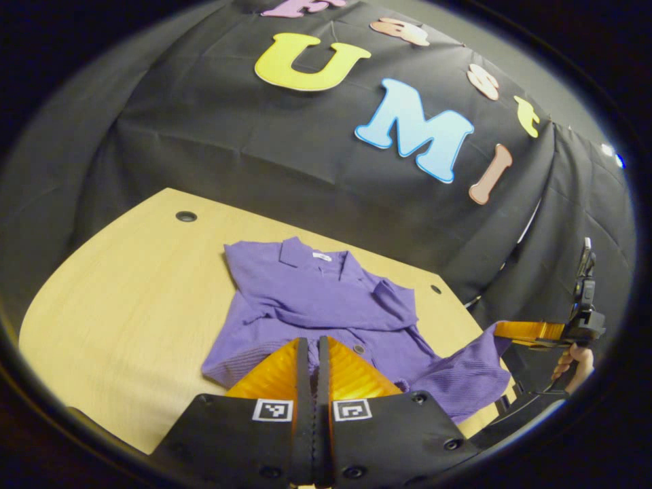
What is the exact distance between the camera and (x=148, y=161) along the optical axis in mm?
551

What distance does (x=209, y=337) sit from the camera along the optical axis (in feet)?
0.825

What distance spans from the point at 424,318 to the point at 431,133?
2.196ft

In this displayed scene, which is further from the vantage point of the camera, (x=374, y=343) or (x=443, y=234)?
(x=443, y=234)

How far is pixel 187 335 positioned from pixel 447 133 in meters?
0.931

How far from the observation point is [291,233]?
26.32 inches

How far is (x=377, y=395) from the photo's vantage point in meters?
0.071

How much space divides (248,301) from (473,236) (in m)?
0.954

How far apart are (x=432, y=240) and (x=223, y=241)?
30.24 inches

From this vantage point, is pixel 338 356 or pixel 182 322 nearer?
pixel 338 356

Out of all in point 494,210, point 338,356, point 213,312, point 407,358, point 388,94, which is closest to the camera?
point 338,356

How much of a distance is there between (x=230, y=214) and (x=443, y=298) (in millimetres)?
811

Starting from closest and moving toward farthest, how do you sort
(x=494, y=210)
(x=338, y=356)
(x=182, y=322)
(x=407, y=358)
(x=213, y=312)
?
(x=338, y=356) < (x=182, y=322) < (x=213, y=312) < (x=407, y=358) < (x=494, y=210)

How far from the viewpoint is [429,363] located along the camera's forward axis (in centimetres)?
36.3

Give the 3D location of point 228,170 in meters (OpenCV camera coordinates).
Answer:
(-0.309, -0.272, 0.611)

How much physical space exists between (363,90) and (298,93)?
20.8 cm

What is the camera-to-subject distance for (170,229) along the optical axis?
0.414 metres

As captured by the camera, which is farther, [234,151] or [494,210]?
[494,210]

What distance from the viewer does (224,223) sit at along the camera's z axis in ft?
1.774

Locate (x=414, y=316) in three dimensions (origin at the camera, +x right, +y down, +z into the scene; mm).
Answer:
(206, 186, 445)

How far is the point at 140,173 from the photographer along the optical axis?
1.860 ft

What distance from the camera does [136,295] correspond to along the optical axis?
0.235m

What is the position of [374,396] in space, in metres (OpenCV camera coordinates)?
(0.023, 0.075, 0.071)
